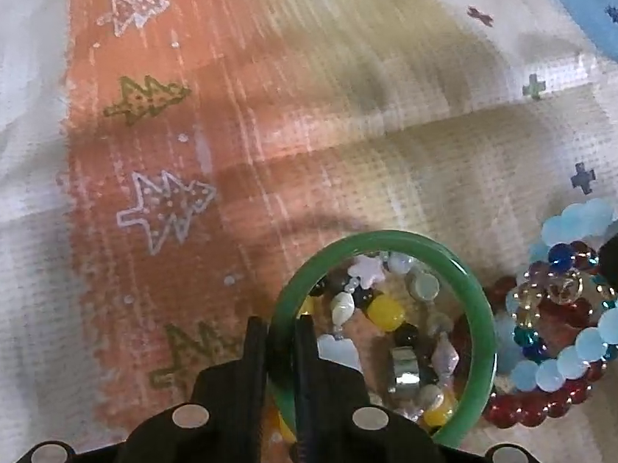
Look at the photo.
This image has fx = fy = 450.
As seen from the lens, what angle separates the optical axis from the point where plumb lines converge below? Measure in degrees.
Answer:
22°
